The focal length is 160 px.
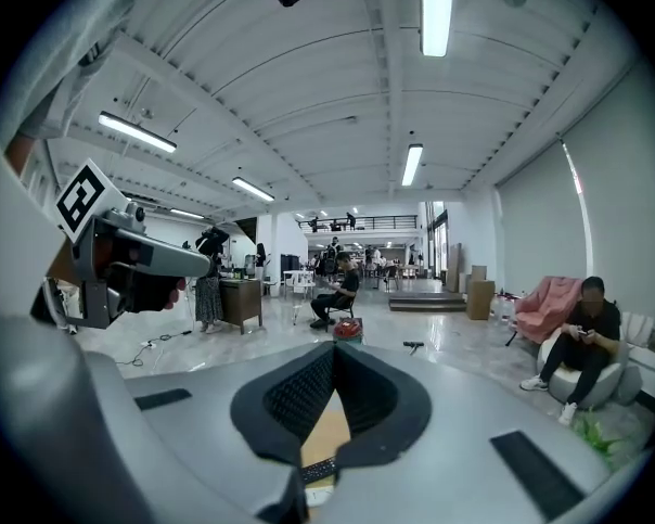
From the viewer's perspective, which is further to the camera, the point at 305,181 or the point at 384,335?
the point at 305,181

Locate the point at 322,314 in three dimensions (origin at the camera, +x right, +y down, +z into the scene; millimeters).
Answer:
(-76, 789, 2418)

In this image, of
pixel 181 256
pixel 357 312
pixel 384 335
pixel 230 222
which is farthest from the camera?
pixel 230 222

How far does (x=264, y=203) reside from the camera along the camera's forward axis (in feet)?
15.888

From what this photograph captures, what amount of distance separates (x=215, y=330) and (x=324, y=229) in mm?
4432

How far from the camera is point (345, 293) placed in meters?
2.255

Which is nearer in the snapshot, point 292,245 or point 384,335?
point 384,335

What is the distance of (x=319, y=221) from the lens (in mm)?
5648

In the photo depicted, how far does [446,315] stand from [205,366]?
3863 millimetres

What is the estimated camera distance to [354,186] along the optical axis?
3686mm

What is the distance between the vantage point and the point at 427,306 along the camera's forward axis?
3144 millimetres

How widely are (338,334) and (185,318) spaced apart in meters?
2.800

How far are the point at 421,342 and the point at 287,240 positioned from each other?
186.32 inches

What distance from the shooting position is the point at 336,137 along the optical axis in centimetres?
207.4

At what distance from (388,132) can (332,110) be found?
87.8 cm

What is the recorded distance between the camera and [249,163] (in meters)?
2.660

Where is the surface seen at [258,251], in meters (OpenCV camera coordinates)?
(-2.135, -0.333, 4.881)

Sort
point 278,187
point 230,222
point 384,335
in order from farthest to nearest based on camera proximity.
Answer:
point 230,222, point 278,187, point 384,335

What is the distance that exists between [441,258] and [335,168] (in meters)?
4.154

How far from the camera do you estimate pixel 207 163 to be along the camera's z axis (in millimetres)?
2459

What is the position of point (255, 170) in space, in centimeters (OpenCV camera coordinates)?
(-148.1, -184.9, 294.8)

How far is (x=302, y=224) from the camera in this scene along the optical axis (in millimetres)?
5831

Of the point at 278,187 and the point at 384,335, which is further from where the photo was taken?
the point at 278,187
